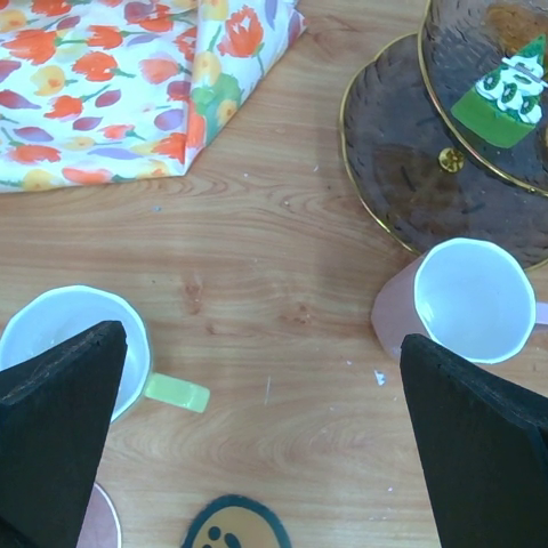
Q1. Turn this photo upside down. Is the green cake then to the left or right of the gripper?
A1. left

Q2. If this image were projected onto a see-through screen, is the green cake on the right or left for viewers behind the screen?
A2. left

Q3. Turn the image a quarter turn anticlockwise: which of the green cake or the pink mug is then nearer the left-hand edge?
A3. the green cake

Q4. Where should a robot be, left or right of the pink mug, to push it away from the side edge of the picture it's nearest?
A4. right

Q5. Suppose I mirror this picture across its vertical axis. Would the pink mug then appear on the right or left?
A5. left

